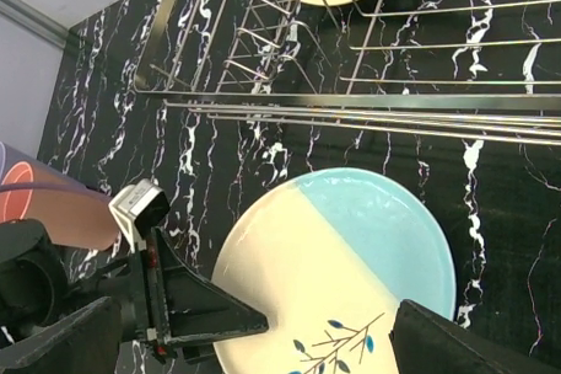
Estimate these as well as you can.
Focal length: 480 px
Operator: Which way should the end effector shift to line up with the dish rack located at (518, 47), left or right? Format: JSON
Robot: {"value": "right"}
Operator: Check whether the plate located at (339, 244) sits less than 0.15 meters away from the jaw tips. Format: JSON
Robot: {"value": false}
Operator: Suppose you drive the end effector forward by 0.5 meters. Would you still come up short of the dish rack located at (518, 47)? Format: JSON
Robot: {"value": false}
